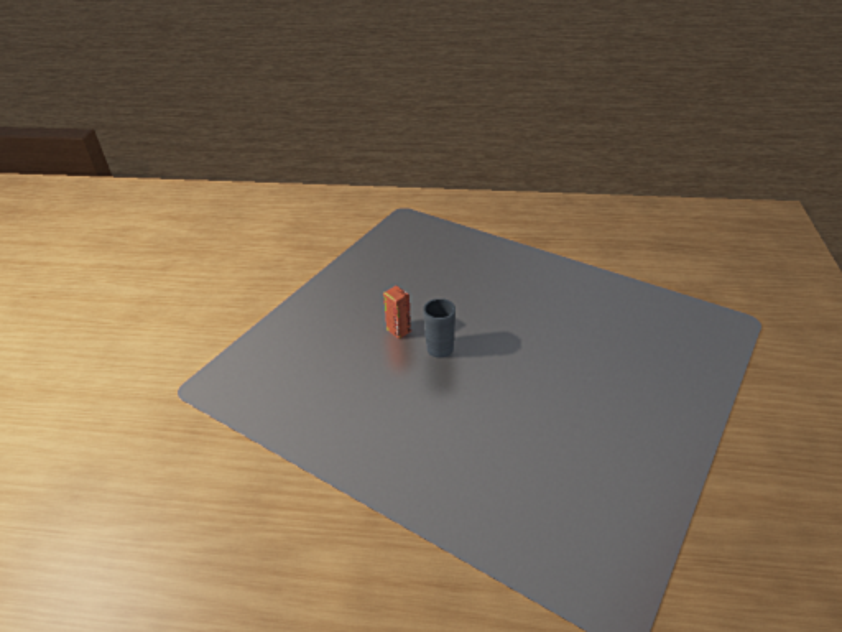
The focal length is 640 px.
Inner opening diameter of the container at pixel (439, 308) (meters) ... 0.027
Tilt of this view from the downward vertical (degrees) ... 49
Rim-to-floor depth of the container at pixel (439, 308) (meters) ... 0.050
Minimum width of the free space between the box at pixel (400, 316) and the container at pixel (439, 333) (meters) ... 0.024
